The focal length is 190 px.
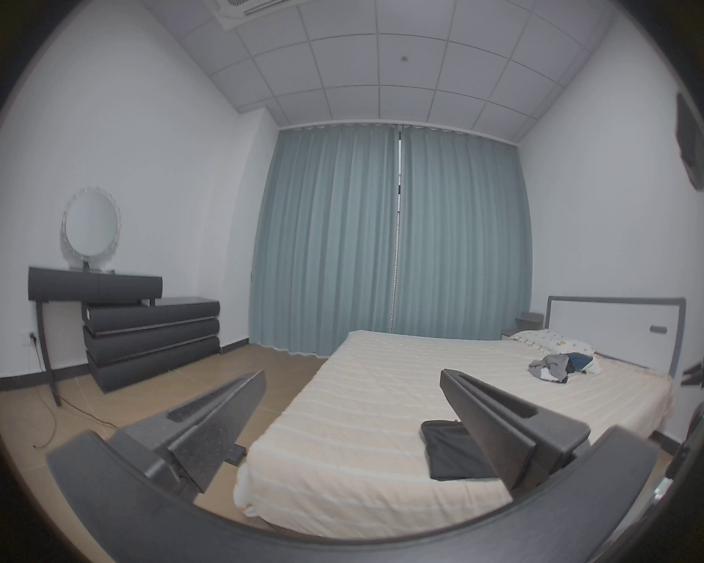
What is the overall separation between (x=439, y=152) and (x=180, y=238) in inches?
117.74

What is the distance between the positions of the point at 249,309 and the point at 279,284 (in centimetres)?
50.2

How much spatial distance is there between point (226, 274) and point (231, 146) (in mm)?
1555

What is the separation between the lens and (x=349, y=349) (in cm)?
116.0

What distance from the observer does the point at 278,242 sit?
2089 mm

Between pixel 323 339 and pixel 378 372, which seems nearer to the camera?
pixel 378 372

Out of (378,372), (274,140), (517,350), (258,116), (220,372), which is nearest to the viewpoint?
(378,372)

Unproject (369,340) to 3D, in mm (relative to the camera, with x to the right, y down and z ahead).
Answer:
(144, 449, 1425)

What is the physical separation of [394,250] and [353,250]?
42.4 cm

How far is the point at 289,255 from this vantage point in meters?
2.06

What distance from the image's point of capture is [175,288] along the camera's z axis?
1.43 metres

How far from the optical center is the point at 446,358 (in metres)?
1.05

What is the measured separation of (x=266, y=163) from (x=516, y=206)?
3.13 m

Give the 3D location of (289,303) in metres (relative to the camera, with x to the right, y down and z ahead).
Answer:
(-0.687, 0.236, 2.045)

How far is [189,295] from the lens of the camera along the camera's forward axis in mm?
1613

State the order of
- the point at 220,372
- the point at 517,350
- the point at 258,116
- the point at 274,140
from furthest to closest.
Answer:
the point at 274,140
the point at 258,116
the point at 220,372
the point at 517,350

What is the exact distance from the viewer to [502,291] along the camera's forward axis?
1.75 metres

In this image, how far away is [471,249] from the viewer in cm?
180.4

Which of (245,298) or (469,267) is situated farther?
(245,298)

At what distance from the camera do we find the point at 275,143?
7.047 ft

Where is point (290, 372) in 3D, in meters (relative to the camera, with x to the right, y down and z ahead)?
(-0.542, 0.817, 1.574)

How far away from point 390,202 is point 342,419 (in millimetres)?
1968
